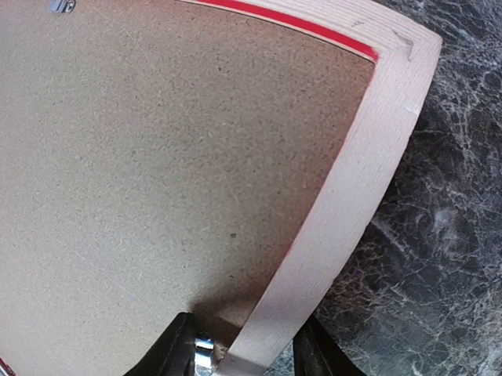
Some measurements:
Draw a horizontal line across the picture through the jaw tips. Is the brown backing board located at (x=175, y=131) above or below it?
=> Above
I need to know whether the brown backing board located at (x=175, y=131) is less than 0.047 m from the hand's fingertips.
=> Nope
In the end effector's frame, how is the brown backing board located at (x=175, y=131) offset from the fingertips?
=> 0.025 m to the left, then 0.066 m up, then 0.030 m forward
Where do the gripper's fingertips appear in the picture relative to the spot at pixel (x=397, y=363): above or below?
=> Above
